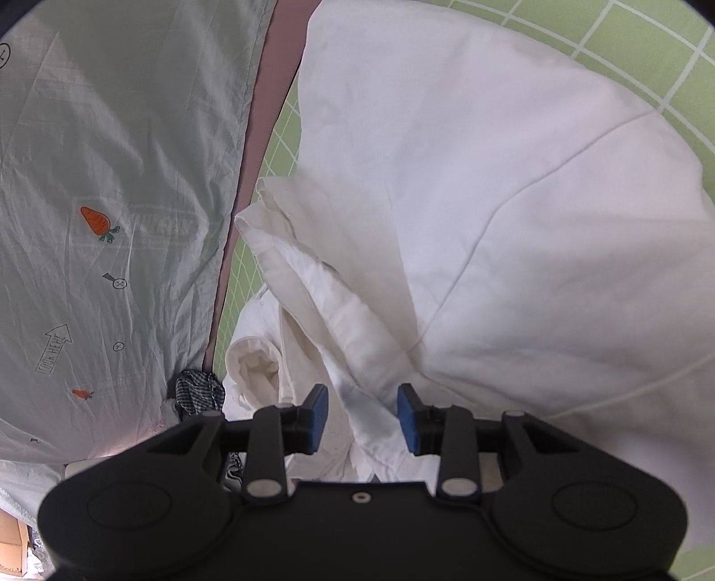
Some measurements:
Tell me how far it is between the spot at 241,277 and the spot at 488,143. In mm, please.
413
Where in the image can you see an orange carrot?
95,221
